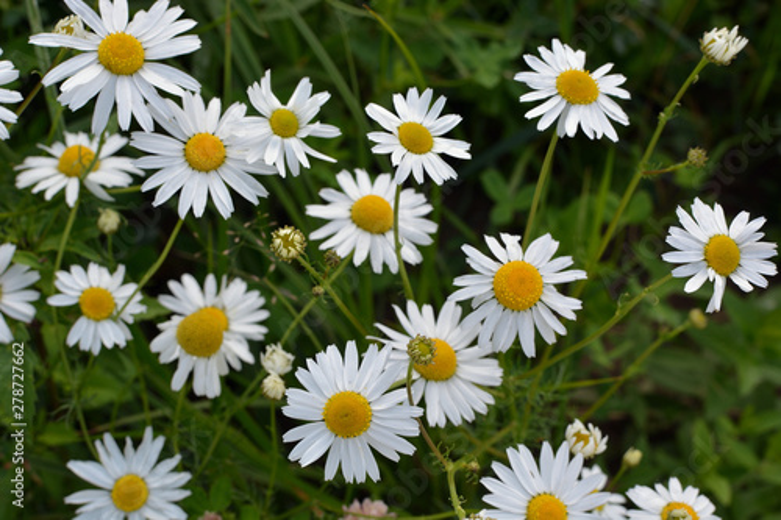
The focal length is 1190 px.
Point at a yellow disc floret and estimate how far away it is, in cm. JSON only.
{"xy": [202, 331], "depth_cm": 33.8}
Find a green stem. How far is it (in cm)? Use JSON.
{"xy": [539, 186], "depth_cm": 31.2}
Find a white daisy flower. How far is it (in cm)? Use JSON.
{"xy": [199, 156], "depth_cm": 31.1}
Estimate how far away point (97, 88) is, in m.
0.300
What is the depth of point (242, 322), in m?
0.347
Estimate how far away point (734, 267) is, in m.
0.305
